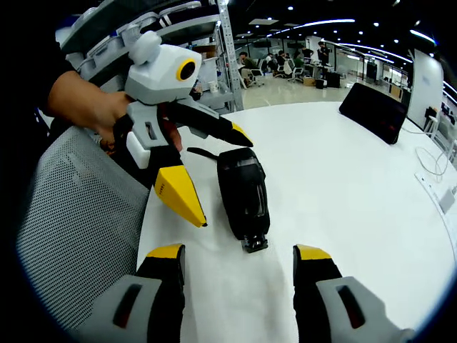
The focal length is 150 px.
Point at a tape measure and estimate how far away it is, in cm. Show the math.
Position in the image: (243, 194)
Edge pixels: (222, 200), (265, 176)
Size in pixels = sqrt((265 - 222)^2 + (200 - 176)^2) = 49 px
True size: about 4.8 cm
Distance = focal length * true size / size in pixels = 150 * 4.8 / 49 = 14.7 cm
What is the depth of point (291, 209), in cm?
18.9
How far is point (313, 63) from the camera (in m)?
3.43
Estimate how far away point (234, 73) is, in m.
0.76
